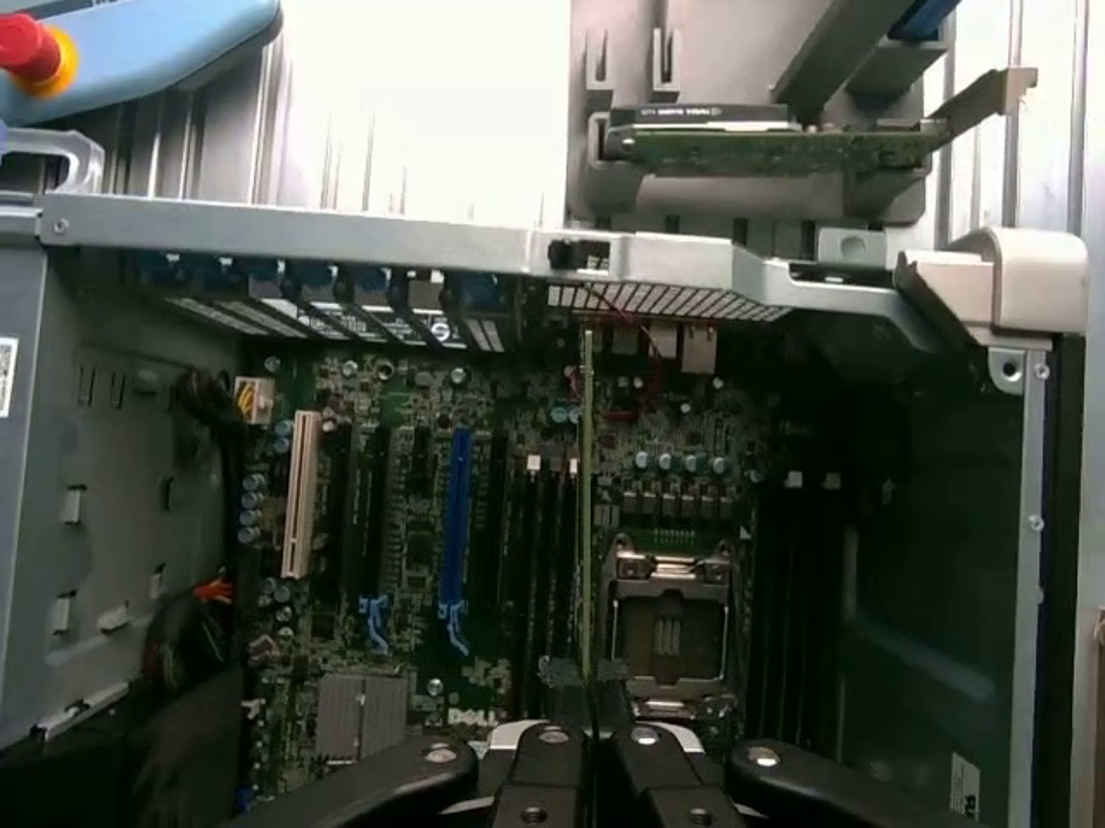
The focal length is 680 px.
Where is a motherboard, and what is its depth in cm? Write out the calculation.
Pixel: (423, 559)
Opposite edges: (247, 575), (753, 559)
Size in the image = √((753 − 247)² + (575 − 559)²) = 506 px
Real size ≈ 26.7 cm
Depth = focal length × real size / size in the image = 680 × 26.7 / 506 = 35.9 cm
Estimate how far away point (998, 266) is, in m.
0.224
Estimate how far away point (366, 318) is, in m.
0.293
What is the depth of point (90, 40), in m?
0.348
